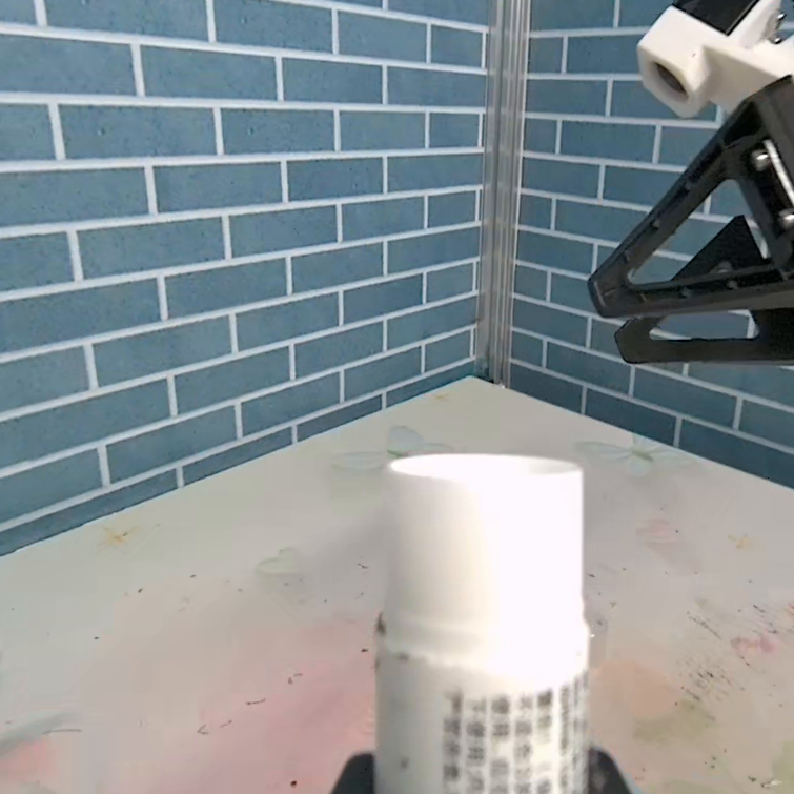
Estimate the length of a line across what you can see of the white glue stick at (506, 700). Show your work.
Physical size ≈ 2.3 cm
Edges: (376, 700), (584, 701)
Size in the image = √((584 − 376)² + (701 − 700)²) = 208 px
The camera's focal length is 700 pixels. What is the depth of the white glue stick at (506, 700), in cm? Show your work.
Distance = focal length × physical size ÷ size in the image = 700 × 2.3 ÷ 208 = 7.7 cm
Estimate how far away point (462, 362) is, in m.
0.910
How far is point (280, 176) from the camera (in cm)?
64.0
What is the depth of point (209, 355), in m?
0.633
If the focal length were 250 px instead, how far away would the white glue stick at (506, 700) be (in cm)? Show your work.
Distance = focal length × physical size ÷ size in the image = 250 × 2.3 ÷ 208 = 2.8 cm
